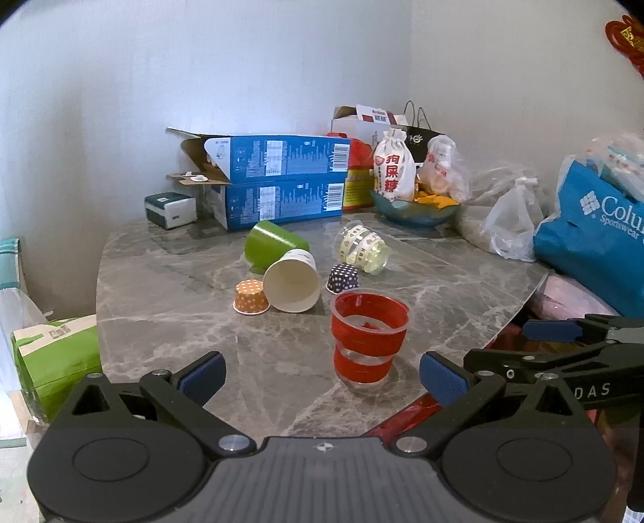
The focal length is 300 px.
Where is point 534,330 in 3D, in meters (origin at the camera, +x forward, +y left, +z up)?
(0.212, -0.185, -0.039)

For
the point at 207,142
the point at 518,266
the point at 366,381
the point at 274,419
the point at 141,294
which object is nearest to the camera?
the point at 274,419

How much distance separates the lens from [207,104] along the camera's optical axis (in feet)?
2.17

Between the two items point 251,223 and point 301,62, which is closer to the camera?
point 251,223

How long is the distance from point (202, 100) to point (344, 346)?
0.75 meters

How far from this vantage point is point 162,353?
0.946 ft

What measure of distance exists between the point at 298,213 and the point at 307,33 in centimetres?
62.9

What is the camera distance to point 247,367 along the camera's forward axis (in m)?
0.29

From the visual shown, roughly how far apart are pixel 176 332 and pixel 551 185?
1.05 metres

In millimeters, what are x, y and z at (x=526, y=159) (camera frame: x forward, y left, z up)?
(754, -671, 414)

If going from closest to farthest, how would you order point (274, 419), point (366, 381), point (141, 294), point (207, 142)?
point (274, 419), point (366, 381), point (141, 294), point (207, 142)

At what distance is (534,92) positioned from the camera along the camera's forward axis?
0.64m

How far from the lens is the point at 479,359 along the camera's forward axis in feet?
0.53

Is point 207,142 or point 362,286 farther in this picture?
point 207,142

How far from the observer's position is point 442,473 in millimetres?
48

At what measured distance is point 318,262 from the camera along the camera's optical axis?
0.51m

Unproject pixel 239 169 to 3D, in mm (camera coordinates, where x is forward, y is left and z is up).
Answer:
(559, 166, 232)

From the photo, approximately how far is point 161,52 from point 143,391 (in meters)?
0.84

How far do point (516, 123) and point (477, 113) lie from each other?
15.7 centimetres

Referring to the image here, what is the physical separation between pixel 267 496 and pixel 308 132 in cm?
100.1

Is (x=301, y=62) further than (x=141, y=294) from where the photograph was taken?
Yes

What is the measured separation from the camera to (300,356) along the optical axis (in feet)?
1.01

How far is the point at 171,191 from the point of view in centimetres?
71.4
